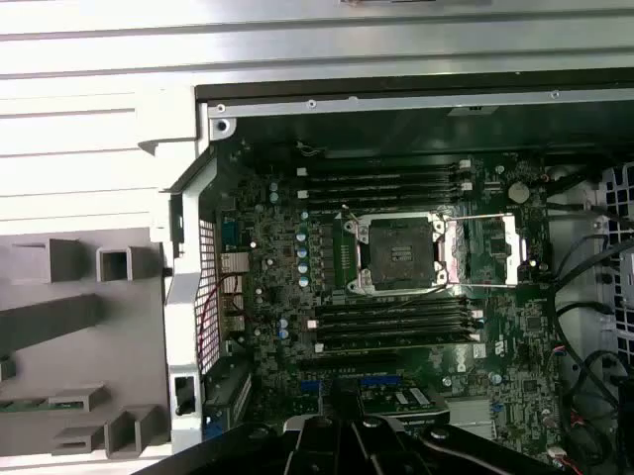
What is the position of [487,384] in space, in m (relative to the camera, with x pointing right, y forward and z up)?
(0.160, 0.363, -0.132)

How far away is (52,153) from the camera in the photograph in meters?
0.379

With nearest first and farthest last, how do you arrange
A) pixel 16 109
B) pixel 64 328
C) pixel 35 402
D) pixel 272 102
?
pixel 272 102 < pixel 64 328 < pixel 35 402 < pixel 16 109

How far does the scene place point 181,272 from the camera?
225 mm

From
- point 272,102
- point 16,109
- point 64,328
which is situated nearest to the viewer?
point 272,102

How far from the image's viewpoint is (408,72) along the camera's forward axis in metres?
0.387

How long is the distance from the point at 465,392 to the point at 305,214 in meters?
0.221

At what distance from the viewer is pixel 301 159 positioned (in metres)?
0.357

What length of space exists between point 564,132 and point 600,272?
16.5 cm

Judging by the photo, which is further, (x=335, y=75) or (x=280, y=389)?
(x=335, y=75)

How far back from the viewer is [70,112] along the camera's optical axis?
381mm

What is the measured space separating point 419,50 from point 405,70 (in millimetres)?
25

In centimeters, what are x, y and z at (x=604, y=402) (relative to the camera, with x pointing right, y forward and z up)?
(26.6, 35.8, -14.7)

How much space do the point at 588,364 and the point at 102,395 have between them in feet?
1.484

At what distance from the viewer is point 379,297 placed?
0.362 m

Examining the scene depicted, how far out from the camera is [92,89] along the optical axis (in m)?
0.382

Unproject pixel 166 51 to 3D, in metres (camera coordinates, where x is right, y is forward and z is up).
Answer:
(-0.147, 0.384, 0.189)

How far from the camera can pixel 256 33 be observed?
1.265 ft

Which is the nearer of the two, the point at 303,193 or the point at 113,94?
the point at 303,193

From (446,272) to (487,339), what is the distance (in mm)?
75

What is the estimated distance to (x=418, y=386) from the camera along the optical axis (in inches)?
13.46

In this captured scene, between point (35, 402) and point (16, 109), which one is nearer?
point (35, 402)

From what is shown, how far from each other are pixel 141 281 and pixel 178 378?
192 mm
